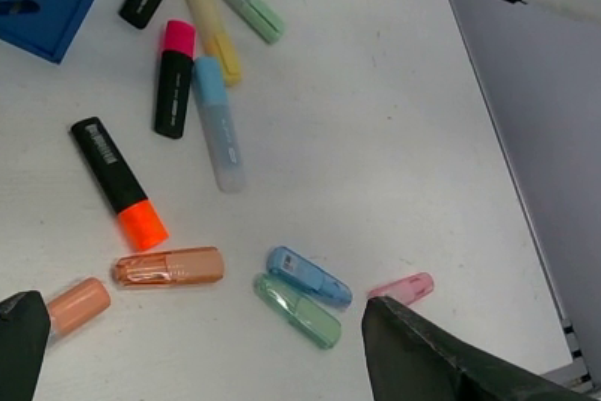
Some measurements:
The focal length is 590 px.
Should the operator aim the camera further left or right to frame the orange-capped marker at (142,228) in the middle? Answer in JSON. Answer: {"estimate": "left"}
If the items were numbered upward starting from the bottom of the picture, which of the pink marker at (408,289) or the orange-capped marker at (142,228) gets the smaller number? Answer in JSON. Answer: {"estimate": "the pink marker"}
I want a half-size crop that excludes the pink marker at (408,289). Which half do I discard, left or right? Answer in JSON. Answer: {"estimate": "right"}
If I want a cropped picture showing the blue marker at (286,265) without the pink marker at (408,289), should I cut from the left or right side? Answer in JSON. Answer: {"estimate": "right"}
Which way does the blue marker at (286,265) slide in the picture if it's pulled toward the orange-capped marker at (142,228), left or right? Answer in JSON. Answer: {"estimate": "left"}
